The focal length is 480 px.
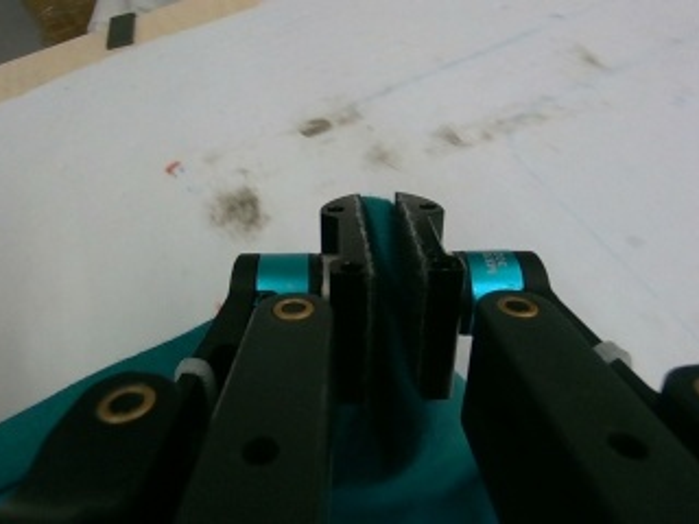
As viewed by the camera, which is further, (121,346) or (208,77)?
(208,77)

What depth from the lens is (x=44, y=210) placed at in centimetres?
24.4

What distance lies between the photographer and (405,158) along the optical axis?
23.6 centimetres

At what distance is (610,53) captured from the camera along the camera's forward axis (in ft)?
0.867

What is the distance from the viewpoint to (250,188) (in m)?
0.236

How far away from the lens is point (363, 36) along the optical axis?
0.983 feet

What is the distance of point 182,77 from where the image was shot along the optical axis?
0.972 ft

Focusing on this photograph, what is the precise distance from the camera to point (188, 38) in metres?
0.320

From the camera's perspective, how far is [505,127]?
9.48 inches

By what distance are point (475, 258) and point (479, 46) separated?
230 mm

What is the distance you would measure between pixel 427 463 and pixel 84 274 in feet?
0.575

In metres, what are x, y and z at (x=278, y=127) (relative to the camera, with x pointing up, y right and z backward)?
(0.074, -0.039, -0.259)

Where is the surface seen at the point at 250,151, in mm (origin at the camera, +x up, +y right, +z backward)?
(59, -53, -251)

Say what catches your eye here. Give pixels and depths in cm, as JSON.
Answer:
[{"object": "stained white sheet", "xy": [586, 140], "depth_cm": 23.0}]

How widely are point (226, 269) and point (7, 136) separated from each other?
0.618 ft

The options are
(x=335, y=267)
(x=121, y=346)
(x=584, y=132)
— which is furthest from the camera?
(x=584, y=132)

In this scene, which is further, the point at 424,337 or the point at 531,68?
the point at 531,68

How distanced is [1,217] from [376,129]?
0.204 meters
